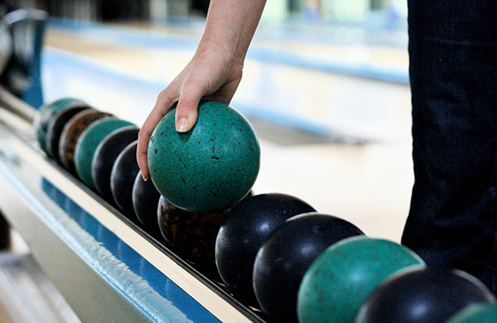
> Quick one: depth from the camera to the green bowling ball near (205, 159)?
989 millimeters
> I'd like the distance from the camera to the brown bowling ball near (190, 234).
1087 millimeters
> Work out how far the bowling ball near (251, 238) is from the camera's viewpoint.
979 millimeters
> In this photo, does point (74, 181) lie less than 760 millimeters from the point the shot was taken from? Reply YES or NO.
NO
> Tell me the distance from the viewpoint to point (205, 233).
1087 millimeters
